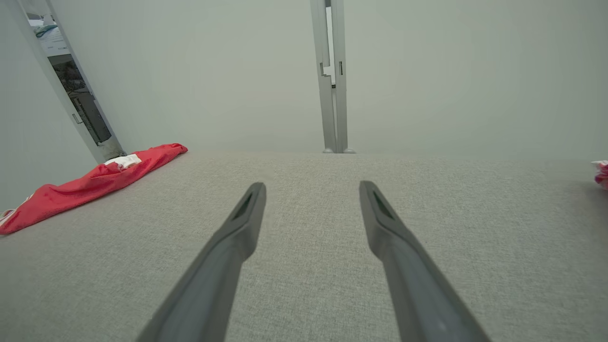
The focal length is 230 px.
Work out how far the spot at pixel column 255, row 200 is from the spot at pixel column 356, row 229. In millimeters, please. About 190 millimeters
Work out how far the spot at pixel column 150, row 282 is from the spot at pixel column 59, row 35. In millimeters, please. About 1196 millimeters
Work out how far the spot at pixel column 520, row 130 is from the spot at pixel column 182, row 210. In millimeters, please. About 801 millimeters
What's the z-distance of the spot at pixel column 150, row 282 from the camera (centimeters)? About 23.9 centimeters
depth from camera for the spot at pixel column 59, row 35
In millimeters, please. About 858 millimeters
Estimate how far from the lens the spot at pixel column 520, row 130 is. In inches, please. About 23.3 inches
